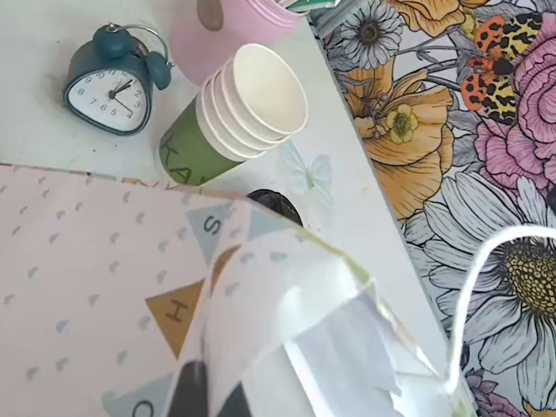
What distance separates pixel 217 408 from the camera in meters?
0.084

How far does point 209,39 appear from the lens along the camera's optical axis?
0.553 meters

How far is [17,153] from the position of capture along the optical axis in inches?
16.16

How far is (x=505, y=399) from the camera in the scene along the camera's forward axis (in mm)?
843

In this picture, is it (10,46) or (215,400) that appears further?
(10,46)

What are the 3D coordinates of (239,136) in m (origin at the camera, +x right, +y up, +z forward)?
(-0.036, 0.061, 0.432)

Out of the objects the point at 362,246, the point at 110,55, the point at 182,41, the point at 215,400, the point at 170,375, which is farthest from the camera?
the point at 362,246

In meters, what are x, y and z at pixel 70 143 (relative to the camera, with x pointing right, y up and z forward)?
(-0.202, 0.058, 0.451)

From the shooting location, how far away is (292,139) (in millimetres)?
708

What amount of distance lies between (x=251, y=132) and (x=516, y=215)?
525mm

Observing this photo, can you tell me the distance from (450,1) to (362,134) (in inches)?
10.28

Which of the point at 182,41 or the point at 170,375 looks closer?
the point at 170,375

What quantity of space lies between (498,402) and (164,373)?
837 mm

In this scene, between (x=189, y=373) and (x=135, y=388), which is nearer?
(x=189, y=373)

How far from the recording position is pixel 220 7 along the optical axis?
52.8 cm

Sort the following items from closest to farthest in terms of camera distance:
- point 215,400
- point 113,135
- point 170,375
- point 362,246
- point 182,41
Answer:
point 215,400, point 170,375, point 113,135, point 182,41, point 362,246

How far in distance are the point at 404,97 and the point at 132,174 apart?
1.796 feet

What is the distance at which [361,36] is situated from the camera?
906mm

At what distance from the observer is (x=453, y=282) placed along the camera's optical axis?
0.866 meters

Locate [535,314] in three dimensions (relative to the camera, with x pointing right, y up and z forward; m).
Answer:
(0.358, -0.130, 0.798)

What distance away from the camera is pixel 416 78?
85.3 centimetres

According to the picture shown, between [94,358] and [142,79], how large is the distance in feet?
1.127

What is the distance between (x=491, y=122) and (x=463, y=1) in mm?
184
